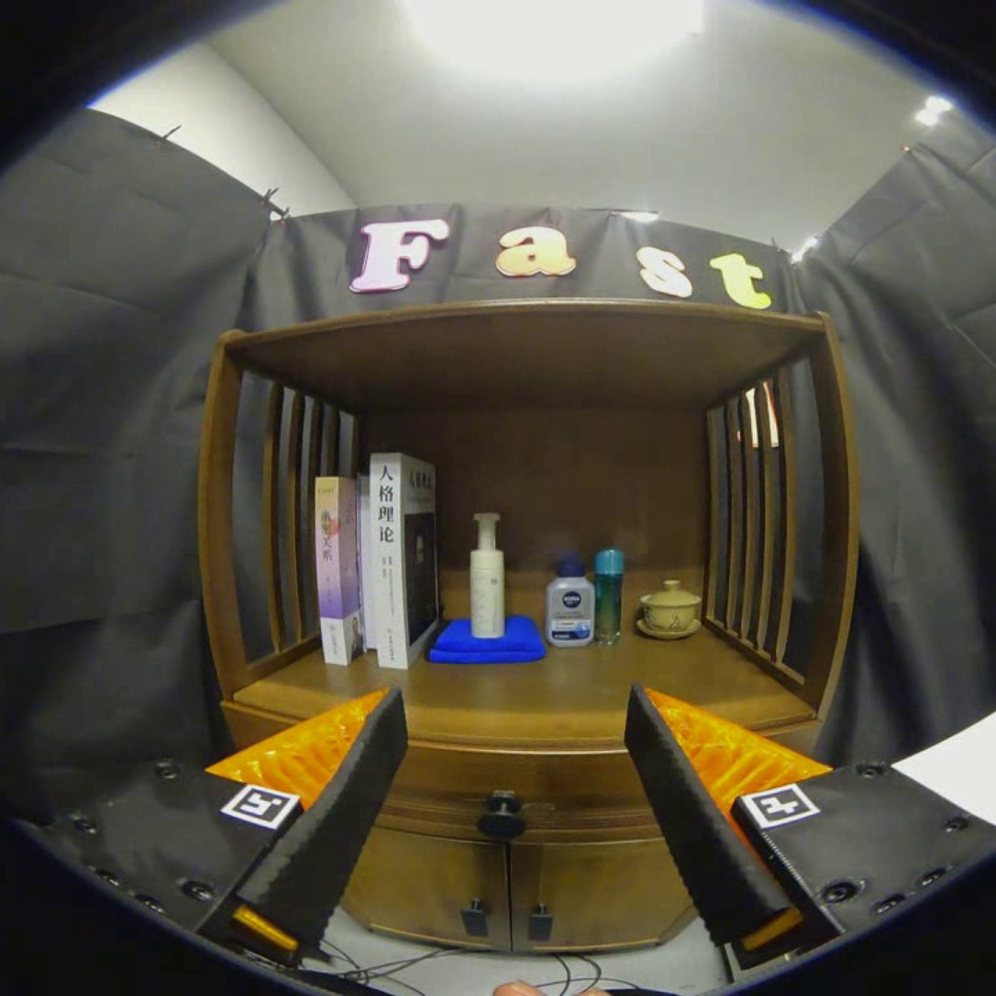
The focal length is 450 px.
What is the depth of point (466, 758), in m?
0.302
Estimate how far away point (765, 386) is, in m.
0.458
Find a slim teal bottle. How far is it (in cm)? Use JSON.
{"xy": [609, 562], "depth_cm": 55.3}
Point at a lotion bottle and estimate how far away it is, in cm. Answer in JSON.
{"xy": [487, 558], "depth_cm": 55.7}
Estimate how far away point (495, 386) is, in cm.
53.4
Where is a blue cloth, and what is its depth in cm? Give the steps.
Pixel: (455, 648)
Edges: (434, 641), (541, 638)
Size in the image = √((541 - 434)² + (641 - 638)²) = 107 px
Real size ≈ 12.5 cm
Depth = focal length × real size / size in the image = 450 × 12.5 / 107 = 52.6 cm
